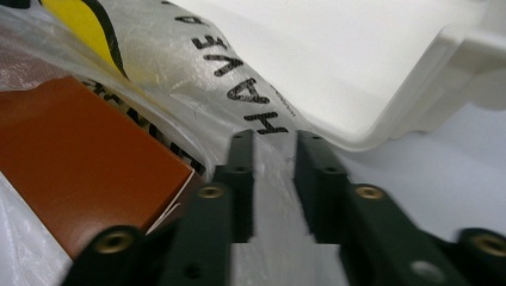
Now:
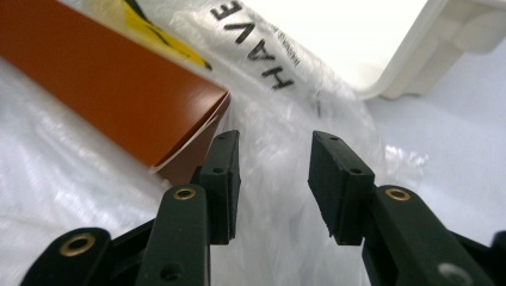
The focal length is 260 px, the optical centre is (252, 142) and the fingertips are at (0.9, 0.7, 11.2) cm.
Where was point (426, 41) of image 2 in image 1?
[429, 91]
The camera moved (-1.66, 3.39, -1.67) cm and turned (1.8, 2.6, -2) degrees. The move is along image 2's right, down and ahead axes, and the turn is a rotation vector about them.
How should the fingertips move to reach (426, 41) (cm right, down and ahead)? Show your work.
Same point in image 1: (429, 91)
Lens distortion: small
Corrected for the turn = (429, 91) rotated by (-1.8, -2.6, 2) degrees = (413, 107)
Disparity in y = 107 − 41 = 66 px
Pixels from centre = 107 − 142 = -35 px
Depth = (focal length × move down − pixels from centre × move ahead) ÷ disparity = (260 × 3.39 − (-35) × (-1.67)) ÷ 66 = (881.4 − 58.45) ÷ 66 = 822.95 ÷ 66 = 12.5 cm
Right of the camera = (x − centre x) × depth ÷ focal length = (426 − 252) × 12.5 ÷ 260 = 8.4 cm
Down from the camera = (y − centre y) × depth ÷ focal length = (41 − 142) × 12.5 ÷ 260 = -4.9 cm
Offset = (right, down, depth) − fingertips = (8.4, -4.9, 12.5) − (0.9, 0.7, 11.2) = (7.5, -5.6, 1.3) cm
Is that point where the fingertips would close? no
